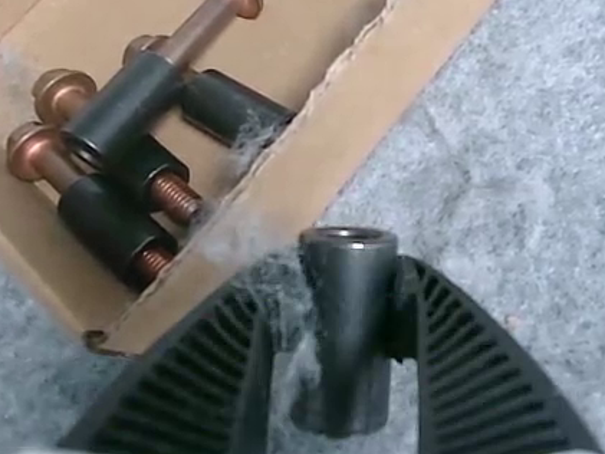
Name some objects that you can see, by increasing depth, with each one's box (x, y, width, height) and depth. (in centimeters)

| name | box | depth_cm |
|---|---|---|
| copper bolt | [6, 122, 168, 160] | 20.5 |
| copper bolt | [33, 69, 170, 157] | 21.2 |

